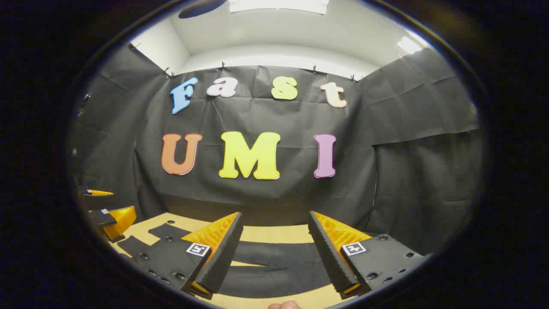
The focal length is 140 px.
Question: distance from camera to the dark fabric at (274, 259)? No need to be exact.
Answer: 39 cm.

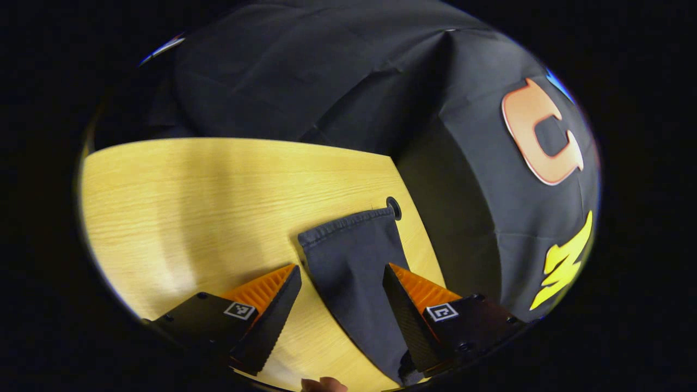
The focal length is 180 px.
Question: distance from camera to the hemmed cuff at (348, 222)? No need to be exact.
Answer: 20 cm.

